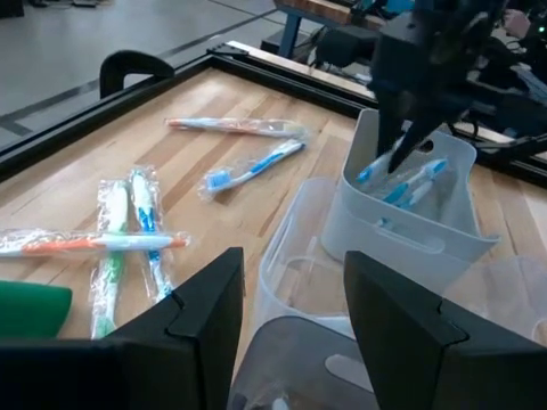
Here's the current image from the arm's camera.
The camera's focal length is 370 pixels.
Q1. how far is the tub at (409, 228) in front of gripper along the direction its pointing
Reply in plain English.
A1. Approx. 17.8 cm.

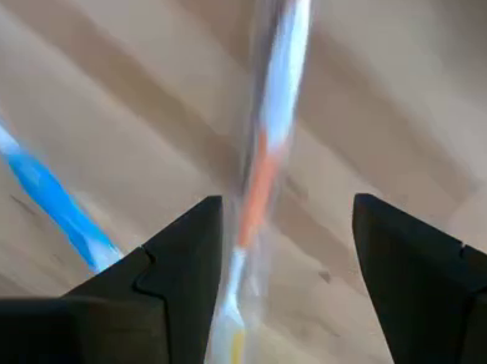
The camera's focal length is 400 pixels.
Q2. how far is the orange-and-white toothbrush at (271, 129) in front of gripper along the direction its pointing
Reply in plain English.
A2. Approx. 6.7 cm.

